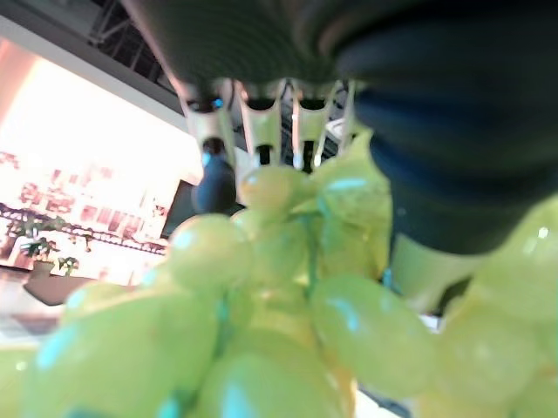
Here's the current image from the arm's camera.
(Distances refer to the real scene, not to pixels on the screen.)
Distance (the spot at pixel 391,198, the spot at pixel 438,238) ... 1.3 cm
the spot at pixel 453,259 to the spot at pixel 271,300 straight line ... 5.1 cm
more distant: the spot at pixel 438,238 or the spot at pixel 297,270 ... the spot at pixel 297,270
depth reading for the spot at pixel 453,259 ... 6.0 cm
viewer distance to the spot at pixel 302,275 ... 8.9 cm
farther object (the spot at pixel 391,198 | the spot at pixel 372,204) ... the spot at pixel 372,204
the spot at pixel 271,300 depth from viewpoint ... 8.5 cm
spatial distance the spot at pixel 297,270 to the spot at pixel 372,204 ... 3.2 cm
